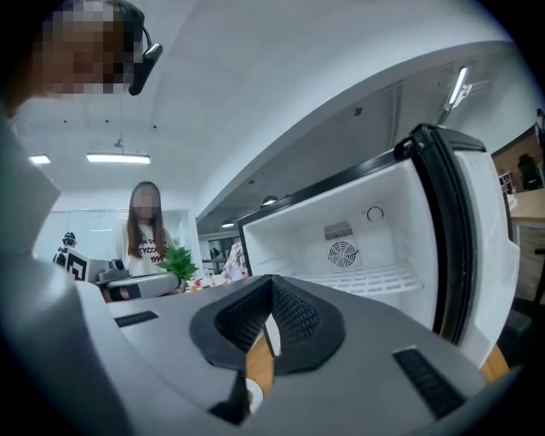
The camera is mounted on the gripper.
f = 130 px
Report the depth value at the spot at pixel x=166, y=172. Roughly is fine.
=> 2.7 metres
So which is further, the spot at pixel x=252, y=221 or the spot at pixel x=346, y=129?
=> the spot at pixel x=346, y=129
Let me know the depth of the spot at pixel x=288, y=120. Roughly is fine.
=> 1.2 metres
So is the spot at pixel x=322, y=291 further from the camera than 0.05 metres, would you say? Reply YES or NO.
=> YES
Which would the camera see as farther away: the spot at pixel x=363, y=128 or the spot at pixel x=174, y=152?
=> the spot at pixel x=174, y=152
